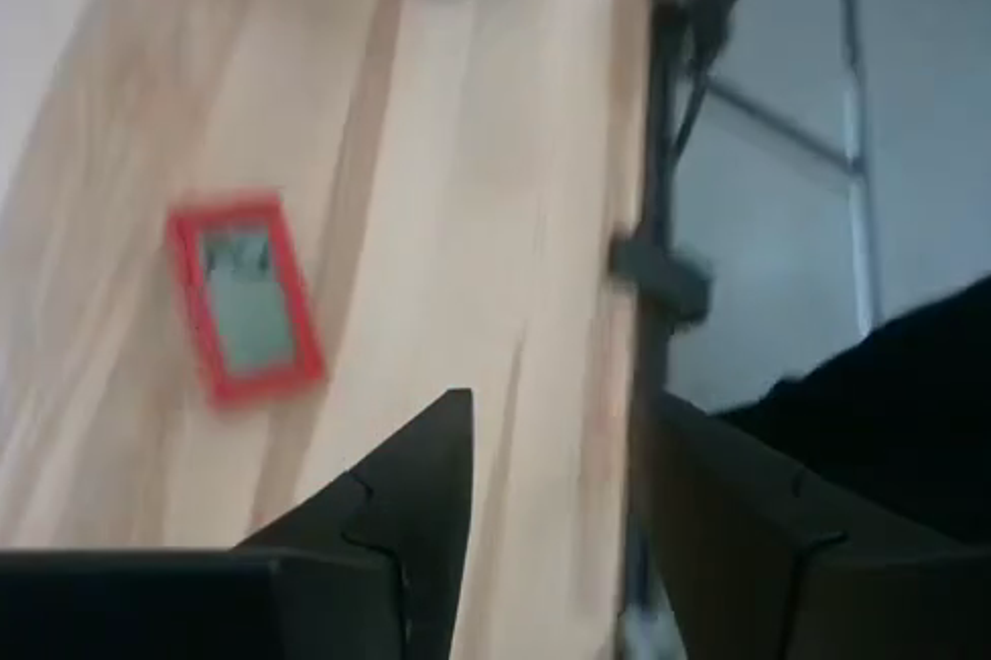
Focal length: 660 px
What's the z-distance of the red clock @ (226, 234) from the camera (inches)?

8.1in

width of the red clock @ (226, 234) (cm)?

3.5cm

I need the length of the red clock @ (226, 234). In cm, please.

6.3cm

